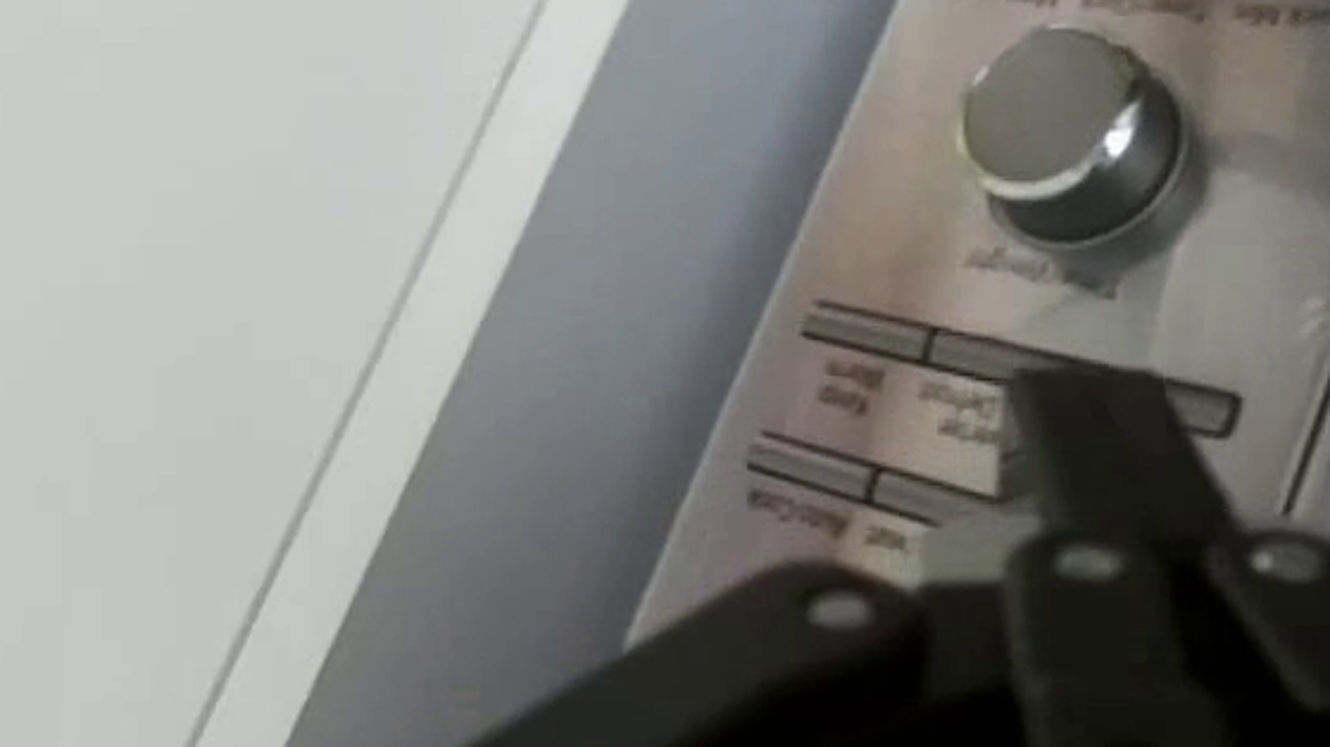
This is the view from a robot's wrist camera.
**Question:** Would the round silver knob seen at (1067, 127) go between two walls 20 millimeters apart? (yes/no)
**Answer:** no

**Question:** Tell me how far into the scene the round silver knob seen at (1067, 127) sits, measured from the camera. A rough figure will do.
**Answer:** 9 inches

